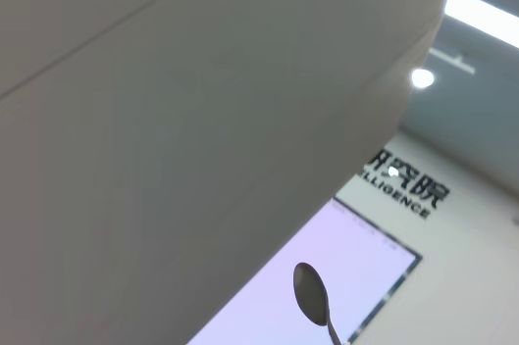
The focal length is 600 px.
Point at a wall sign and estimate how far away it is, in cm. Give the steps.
Pixel: (409, 187)
Endpoints: (393, 200), (413, 167)
Apparent span = sqrt((413 - 393)^2 + (200 - 167)^2) = 39 px
Physical span: about 33.0 cm
Depth = focal length * physical span / apparent span = 600 * 33.0 / 39 = 507.7 cm
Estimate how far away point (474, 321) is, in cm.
433.9
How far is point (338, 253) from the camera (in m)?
4.55
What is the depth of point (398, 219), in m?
4.81
